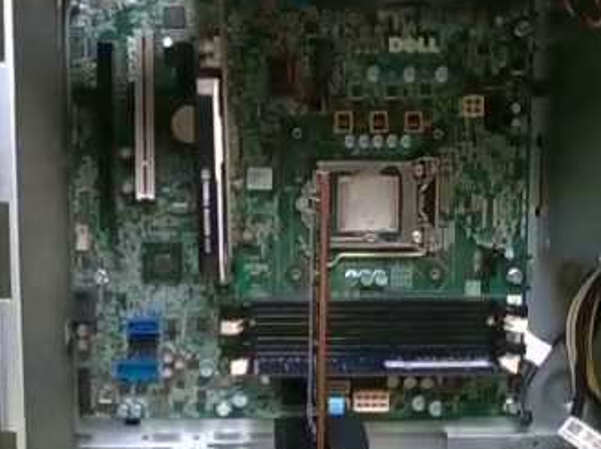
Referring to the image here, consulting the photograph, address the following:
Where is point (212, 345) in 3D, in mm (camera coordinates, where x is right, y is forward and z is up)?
(-48, 392, -66)

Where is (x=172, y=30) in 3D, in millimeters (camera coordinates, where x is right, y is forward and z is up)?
(-67, 375, 102)

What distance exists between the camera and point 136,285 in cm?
38.7

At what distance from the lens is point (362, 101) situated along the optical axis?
387 mm

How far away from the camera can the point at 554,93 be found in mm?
390

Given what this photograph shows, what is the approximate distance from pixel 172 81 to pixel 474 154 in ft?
0.54

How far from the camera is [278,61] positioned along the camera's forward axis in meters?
0.38

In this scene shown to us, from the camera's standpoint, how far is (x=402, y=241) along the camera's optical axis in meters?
0.39

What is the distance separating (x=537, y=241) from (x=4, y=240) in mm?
288

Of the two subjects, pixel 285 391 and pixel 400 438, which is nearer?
pixel 285 391

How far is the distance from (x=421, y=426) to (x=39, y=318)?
22.1cm

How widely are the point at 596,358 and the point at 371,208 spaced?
0.16 meters

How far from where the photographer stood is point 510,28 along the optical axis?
38.8 cm

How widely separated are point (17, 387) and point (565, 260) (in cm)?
30.0

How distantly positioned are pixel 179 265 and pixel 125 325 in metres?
0.04

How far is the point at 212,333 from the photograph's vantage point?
39.1 cm

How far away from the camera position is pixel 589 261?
347 mm

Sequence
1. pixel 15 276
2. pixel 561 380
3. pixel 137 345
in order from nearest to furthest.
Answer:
pixel 15 276 < pixel 137 345 < pixel 561 380

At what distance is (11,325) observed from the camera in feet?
0.77

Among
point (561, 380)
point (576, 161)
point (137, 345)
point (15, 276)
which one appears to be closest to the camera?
point (15, 276)

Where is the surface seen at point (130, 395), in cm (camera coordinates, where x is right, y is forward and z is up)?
(-9.3, 39.2, -9.4)

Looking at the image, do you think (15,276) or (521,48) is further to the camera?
(521,48)
